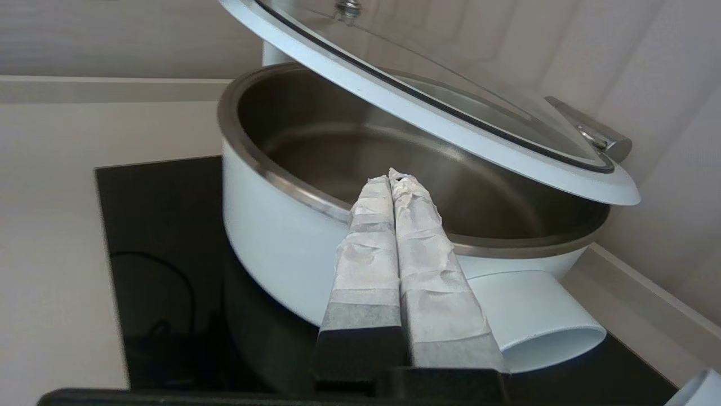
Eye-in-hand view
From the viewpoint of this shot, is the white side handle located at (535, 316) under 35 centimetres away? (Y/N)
Y
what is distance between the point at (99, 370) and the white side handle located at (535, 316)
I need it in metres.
Best guess: 0.245 metres.
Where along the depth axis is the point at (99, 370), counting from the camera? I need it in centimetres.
About 20.9 centimetres.
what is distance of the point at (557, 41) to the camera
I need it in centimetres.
41.8 centimetres from the camera.
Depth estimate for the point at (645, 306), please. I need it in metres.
Its depth is about 0.345 metres.
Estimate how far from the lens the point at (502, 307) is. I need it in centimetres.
Estimated at 18.7 centimetres.
